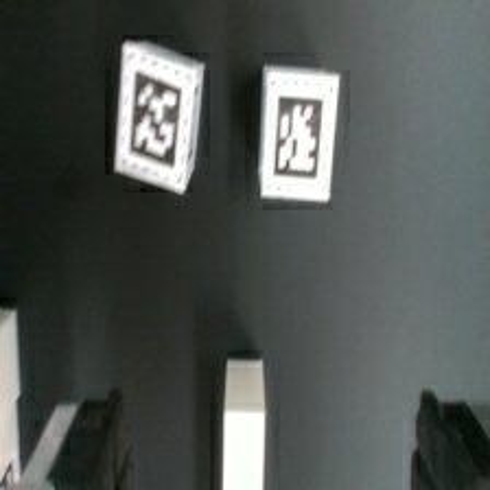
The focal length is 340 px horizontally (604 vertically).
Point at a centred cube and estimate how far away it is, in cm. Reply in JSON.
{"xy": [298, 103], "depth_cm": 15.2}
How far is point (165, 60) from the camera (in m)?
0.148
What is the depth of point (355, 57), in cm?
17.8
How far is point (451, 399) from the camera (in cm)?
21.3
